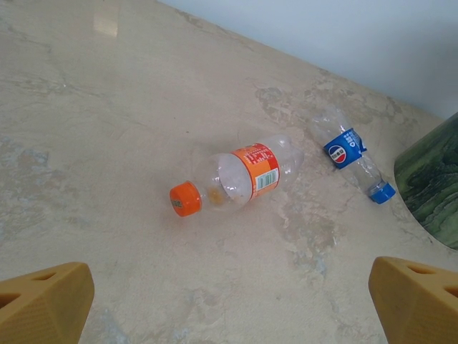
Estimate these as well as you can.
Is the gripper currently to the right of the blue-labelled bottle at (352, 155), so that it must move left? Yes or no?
no
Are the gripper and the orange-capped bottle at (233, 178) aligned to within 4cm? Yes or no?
no
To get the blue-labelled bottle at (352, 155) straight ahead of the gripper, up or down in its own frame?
down
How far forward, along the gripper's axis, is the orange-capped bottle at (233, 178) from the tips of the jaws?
17.6cm
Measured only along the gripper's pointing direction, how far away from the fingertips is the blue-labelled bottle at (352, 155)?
28.6cm
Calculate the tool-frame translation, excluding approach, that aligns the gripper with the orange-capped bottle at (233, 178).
right 0.5cm / down 5.7cm
